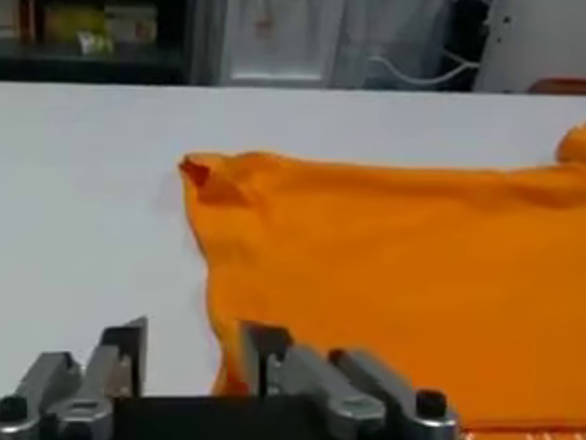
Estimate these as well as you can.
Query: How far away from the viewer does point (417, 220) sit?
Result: 44.6cm, roughly.
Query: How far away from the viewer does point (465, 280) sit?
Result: 39.5cm, roughly.
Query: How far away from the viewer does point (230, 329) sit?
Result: 32.1cm, roughly.
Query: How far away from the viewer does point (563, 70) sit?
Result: 228.7cm, roughly.
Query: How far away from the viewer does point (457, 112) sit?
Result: 62.9cm, roughly.
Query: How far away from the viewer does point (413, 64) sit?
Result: 214.7cm, roughly.
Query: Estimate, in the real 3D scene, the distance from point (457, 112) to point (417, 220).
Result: ~22.1cm
